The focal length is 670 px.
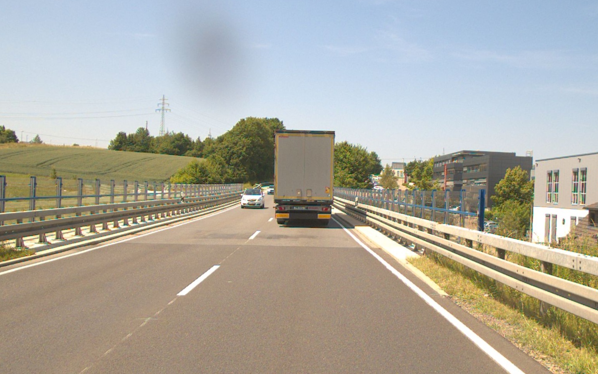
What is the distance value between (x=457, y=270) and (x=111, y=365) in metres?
7.71

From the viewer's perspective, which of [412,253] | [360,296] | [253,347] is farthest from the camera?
[412,253]

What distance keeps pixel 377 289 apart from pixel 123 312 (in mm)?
4133

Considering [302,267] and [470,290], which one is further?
[302,267]

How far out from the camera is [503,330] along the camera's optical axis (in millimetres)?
7853

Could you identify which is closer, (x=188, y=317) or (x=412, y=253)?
(x=188, y=317)

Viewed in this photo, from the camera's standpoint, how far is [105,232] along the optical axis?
22052mm

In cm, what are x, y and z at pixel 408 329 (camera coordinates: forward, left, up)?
(770, -127, -157)

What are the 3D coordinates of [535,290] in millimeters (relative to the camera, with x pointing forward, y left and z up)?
(7815, -2793, -1165)

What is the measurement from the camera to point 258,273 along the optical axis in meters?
13.0

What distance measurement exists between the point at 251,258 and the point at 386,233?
9.54 meters

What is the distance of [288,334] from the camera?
289 inches

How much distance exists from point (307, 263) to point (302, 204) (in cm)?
1690

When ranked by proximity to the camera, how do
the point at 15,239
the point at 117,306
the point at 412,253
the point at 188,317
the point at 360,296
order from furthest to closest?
the point at 412,253
the point at 15,239
the point at 360,296
the point at 117,306
the point at 188,317

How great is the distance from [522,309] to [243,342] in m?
3.84

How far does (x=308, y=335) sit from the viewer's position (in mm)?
7306

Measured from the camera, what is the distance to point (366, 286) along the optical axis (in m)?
11.1

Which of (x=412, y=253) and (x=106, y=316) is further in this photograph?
(x=412, y=253)

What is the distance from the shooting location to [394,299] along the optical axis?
986cm

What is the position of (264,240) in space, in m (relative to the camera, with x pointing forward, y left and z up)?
(21.46, 1.08, -1.62)

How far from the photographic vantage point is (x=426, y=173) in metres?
55.4

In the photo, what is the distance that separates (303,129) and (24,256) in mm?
15203

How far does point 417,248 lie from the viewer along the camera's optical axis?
57.7ft
